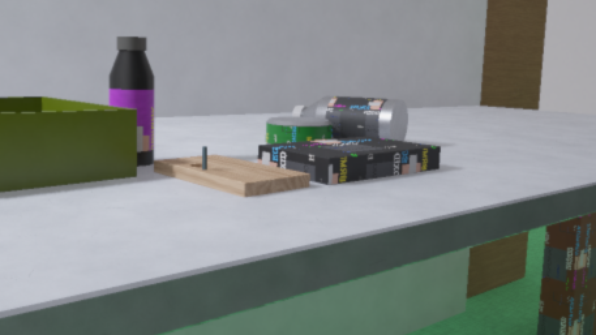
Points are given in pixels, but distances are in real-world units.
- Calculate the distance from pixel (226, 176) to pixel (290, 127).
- about 26 cm
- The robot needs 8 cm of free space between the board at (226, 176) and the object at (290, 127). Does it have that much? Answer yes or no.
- yes
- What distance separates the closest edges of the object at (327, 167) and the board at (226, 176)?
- about 2 cm
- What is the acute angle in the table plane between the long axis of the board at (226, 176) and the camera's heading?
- about 46 deg
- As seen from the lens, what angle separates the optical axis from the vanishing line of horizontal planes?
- about 10 deg
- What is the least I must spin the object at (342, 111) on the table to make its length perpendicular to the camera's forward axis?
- about 31 deg
